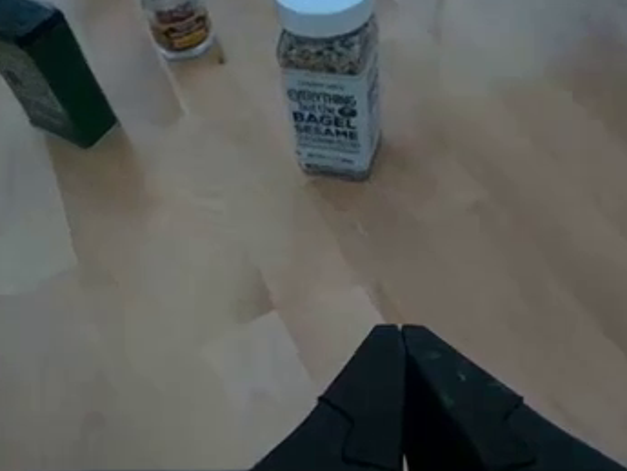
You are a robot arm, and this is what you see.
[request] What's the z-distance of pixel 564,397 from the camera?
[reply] 24.8 cm.
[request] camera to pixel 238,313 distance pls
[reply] 29.4 cm.
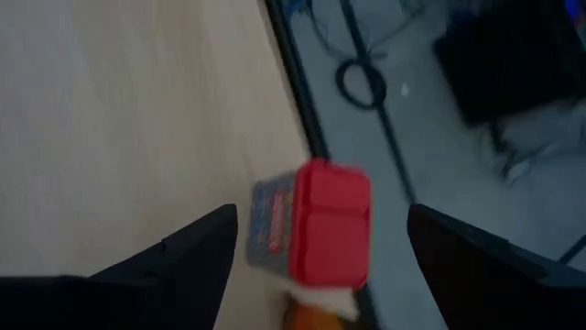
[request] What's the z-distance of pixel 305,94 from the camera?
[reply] 42.2 cm.
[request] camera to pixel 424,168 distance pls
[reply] 162.8 cm.
